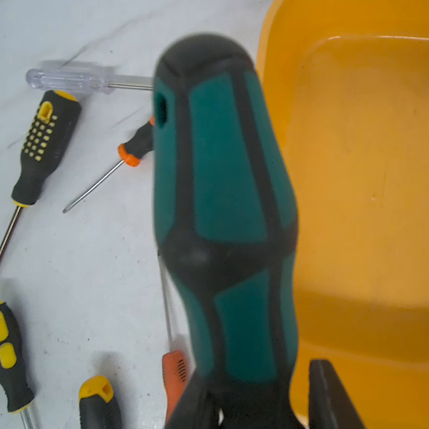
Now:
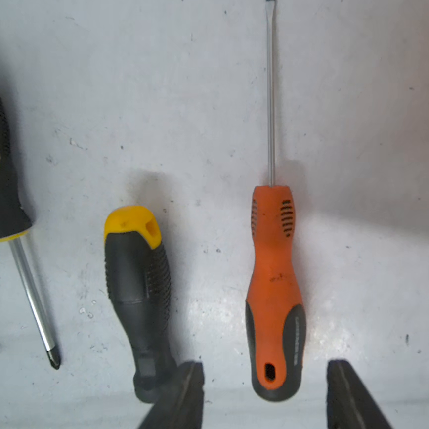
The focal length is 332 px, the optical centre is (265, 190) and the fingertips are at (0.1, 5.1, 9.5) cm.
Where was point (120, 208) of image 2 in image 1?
[88, 379]
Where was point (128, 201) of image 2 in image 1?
[93, 372]
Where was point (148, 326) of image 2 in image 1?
out of view
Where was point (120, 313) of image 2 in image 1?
out of view
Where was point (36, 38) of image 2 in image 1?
[38, 284]
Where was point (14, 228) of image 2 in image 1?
[23, 402]
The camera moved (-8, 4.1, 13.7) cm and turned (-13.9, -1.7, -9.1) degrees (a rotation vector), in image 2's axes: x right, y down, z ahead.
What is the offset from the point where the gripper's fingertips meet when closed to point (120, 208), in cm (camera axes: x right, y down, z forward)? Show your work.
Match in image 1: (88, 379)
Lens distortion: small, but non-square pixels can throw off triangulation
Estimated depth ~ 14.5 cm
Right of the camera = (x - centre x) * depth / focal length = (120 - 265) * 14.5 / 332 = -6.3 cm
Down from the camera = (y - centre y) * depth / focal length = (208 - 190) * 14.5 / 332 = 0.8 cm
From the fingertips = (right, down, depth) - fingertips = (-6.3, 0.8, 14.5) - (0.1, 5.1, 9.5) = (-6.4, -4.3, 5.0) cm
Between the fingers? no
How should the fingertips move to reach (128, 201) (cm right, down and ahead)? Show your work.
Match in image 1: (93, 372)
Lens distortion: small, but non-square pixels can throw off triangulation
Estimated depth ~ 16.3 cm
Right of the camera = (x - centre x) * depth / focal length = (128 - 265) * 16.3 / 332 = -6.7 cm
Down from the camera = (y - centre y) * depth / focal length = (201 - 190) * 16.3 / 332 = 0.5 cm
From the fingertips = (right, down, depth) - fingertips = (-6.7, 0.5, 16.3) - (0.1, 5.1, 9.5) = (-6.8, -4.6, 6.8) cm
Between the fingers? no
